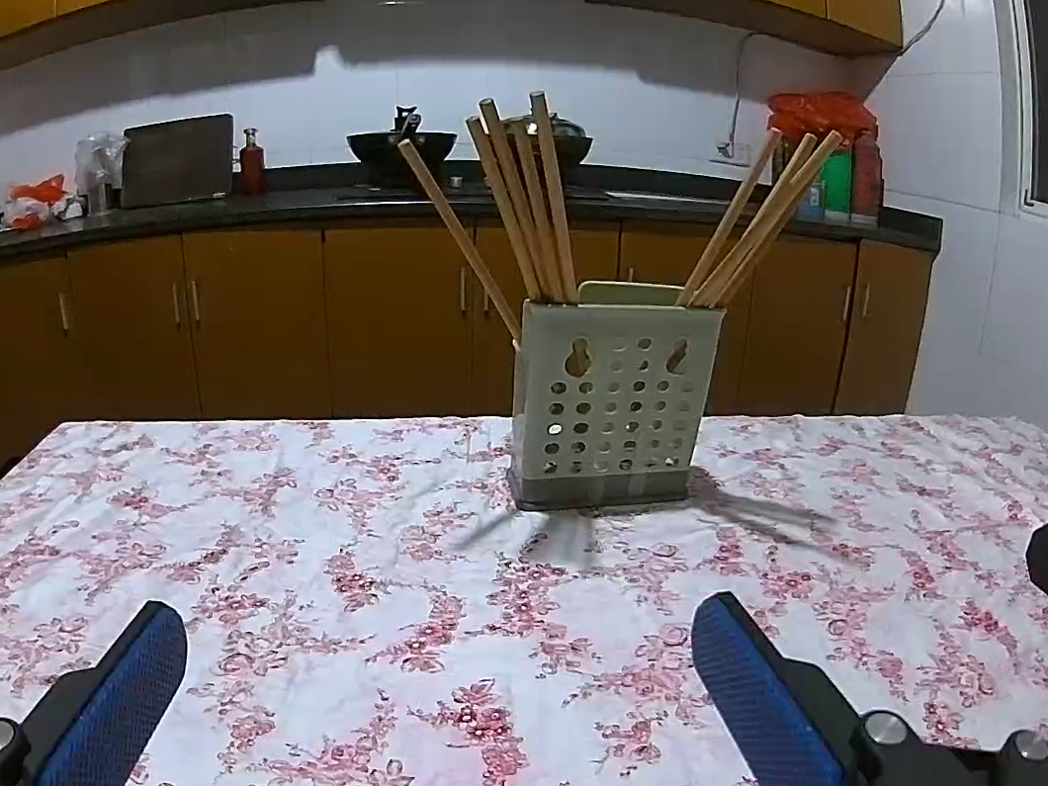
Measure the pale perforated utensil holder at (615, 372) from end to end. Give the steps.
Physical size ≈ 15.3 cm
Edge pixels: (610, 505), (622, 283)
Size in pixels = √((622 - 610)² + (505 - 283)²) = 222 px
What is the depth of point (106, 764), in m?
0.075
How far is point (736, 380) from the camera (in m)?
1.626
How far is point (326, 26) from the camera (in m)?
1.684
